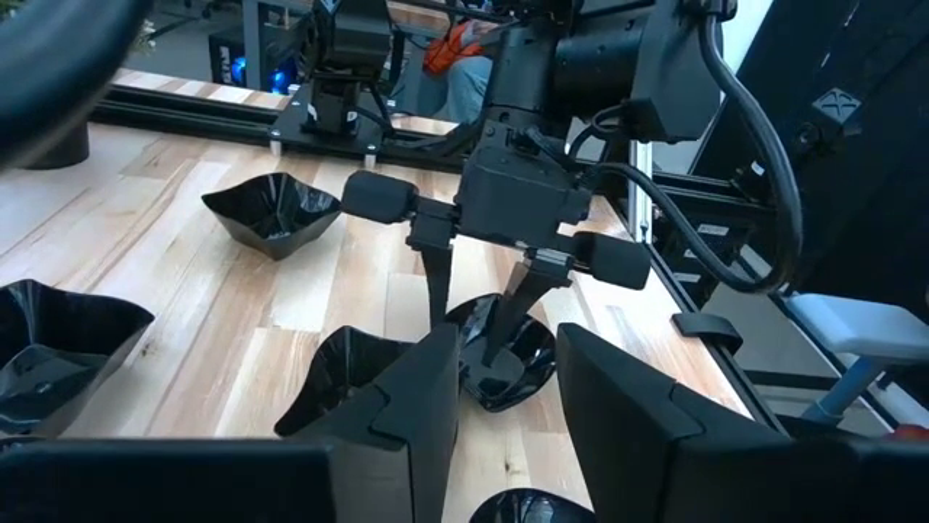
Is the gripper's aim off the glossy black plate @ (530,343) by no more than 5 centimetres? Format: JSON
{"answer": false}
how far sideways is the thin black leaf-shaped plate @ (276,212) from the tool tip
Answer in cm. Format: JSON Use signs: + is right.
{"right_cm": -18.1}
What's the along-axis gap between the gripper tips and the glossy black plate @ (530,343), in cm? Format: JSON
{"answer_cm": 17.3}
